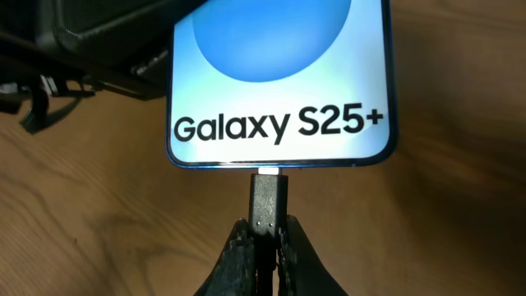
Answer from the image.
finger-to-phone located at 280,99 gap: 0.051m
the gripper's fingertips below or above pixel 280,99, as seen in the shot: below
